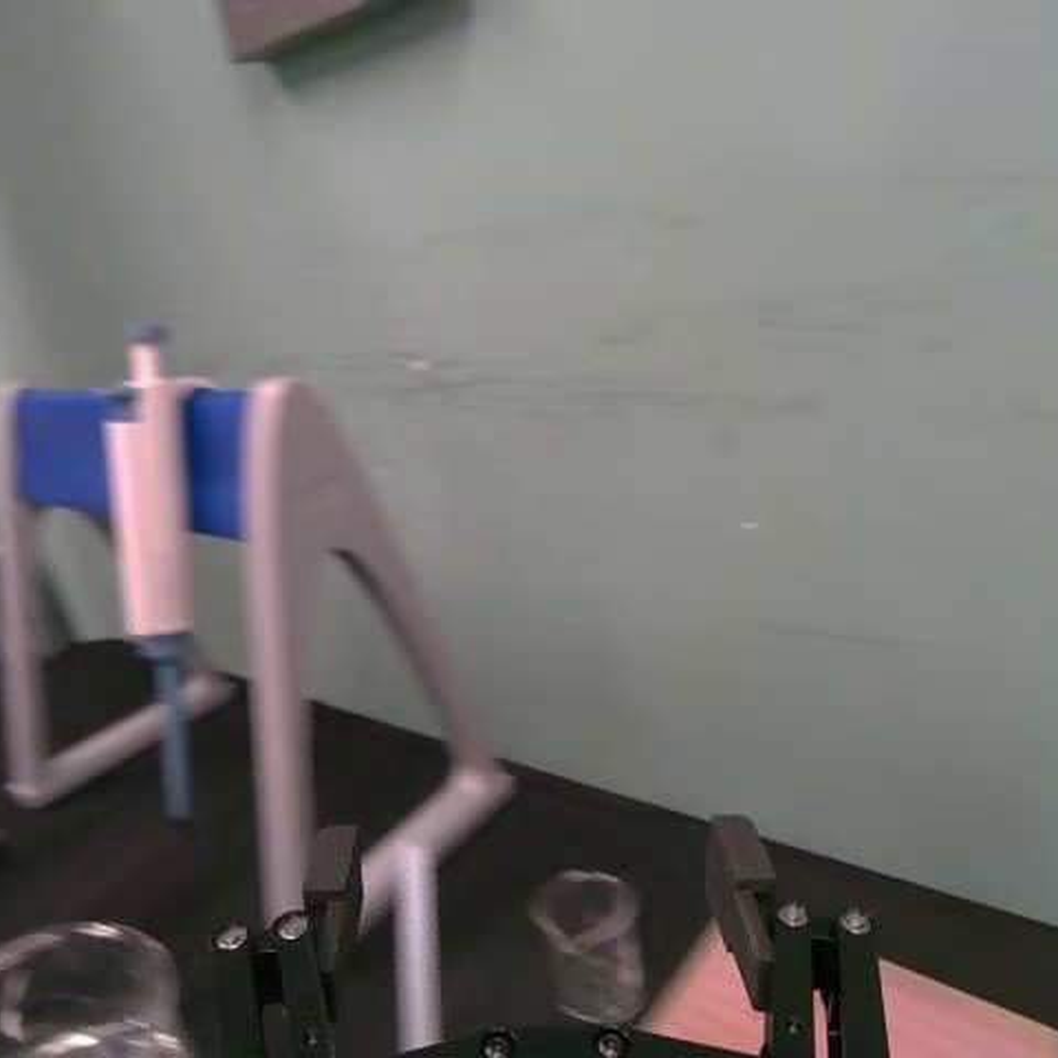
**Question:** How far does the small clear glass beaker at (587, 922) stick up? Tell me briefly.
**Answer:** It stands 4.9 cm high.

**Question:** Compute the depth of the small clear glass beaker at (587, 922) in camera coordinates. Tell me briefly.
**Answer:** That's 38.6 cm.

